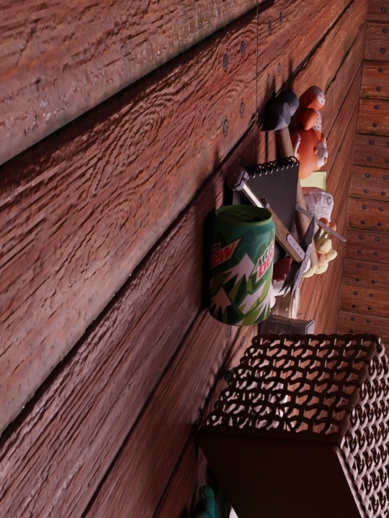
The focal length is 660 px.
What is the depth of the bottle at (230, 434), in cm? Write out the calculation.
Endpoints: (227, 382), (235, 488)
Actual span ≈ 17.6 cm
Apparent span = √((235 - 227)² + (488 - 382)²) = 106 px
Distance = focal length · actual span / apparent span = 660 · 17.6 / 106 = 109.6 cm
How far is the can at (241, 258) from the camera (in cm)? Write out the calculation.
Endpoints: (243, 204), (240, 326)
Actual span ≈ 15.9 cm
Apparent span = √((243 - 240)² + (326 - 204)²) = 122 px
Distance = focal length · actual span / apparent span = 660 · 15.9 / 122 = 86.0 cm
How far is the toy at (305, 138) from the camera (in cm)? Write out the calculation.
Endpoints: (305, 90), (309, 175)
Actual span ≈ 16.4 cm
Apparent span = √((309 - 305)² + (175 - 90)²) = 85 px
Distance = focal length · actual span / apparent span = 660 · 16.4 / 85 = 127.3 cm
